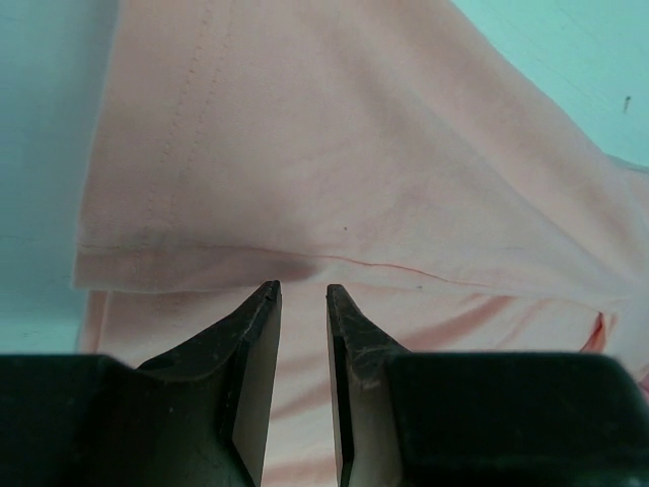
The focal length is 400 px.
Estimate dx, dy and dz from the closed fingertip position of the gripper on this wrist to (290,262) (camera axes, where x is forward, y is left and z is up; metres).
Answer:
(0.015, 0.005, 0.011)

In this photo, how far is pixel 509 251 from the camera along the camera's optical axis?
0.234 m

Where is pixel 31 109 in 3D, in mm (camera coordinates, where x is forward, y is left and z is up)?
(101, 73, 35)

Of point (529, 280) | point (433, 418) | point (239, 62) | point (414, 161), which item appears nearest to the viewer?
point (433, 418)

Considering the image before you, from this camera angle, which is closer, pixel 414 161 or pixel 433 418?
pixel 433 418

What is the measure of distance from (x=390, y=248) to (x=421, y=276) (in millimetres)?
31

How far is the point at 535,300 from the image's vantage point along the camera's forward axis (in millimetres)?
282

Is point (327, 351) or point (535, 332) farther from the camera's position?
point (535, 332)

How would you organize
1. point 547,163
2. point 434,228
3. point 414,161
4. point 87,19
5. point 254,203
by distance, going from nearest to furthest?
point 87,19 < point 254,203 < point 414,161 < point 434,228 < point 547,163

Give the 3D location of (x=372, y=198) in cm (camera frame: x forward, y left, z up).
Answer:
(16.8, -2.4, 2.1)

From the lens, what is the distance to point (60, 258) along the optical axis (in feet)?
0.397

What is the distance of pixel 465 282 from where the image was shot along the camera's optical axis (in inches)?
8.89

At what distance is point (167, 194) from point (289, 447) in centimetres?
16.2

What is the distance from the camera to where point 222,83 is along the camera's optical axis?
0.121 m

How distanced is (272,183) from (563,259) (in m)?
0.226

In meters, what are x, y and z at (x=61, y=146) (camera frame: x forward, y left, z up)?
(0.108, 0.070, 0.027)

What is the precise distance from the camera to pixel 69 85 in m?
0.102

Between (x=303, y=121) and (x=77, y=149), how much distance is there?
71mm

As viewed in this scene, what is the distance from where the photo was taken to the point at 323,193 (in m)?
0.156

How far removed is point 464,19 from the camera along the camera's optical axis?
0.480 ft

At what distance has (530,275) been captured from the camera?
0.851 ft

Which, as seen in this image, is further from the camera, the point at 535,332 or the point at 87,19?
the point at 535,332

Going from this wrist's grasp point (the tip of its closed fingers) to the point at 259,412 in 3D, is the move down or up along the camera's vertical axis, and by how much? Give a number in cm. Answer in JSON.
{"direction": "down", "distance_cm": 2.8}

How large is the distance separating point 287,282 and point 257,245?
0.024 m

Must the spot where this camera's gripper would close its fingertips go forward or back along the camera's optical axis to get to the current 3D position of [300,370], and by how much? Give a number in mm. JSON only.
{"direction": "forward", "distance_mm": 44}

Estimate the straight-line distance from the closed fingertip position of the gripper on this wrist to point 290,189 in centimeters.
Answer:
3.8

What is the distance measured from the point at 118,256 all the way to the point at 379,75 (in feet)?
0.362
